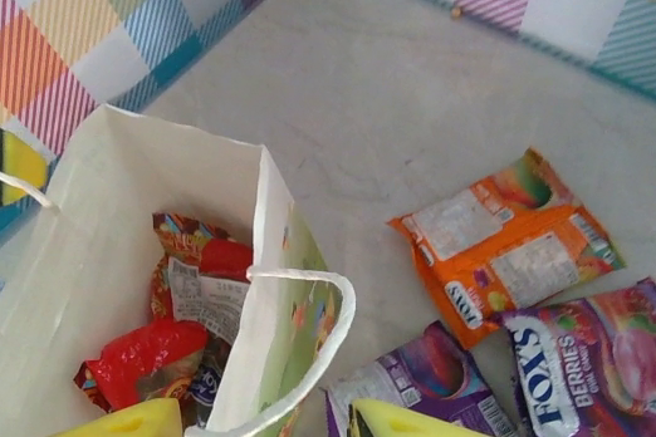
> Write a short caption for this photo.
Candy packets in and beside a paper bag
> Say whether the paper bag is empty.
No
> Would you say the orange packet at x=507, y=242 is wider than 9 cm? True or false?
True
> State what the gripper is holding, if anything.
Nothing
